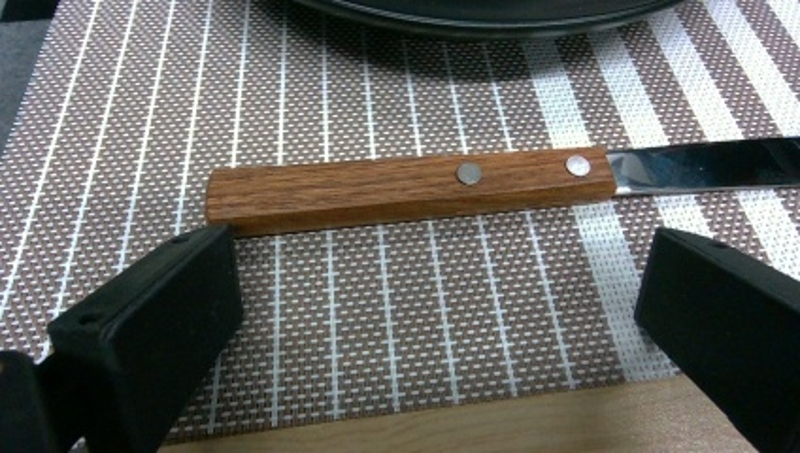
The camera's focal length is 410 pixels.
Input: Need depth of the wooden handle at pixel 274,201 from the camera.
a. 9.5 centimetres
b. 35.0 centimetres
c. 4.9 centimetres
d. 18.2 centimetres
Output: a
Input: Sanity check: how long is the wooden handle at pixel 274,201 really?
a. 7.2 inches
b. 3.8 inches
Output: b
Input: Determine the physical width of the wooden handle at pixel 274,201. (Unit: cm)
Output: 1.5 centimetres
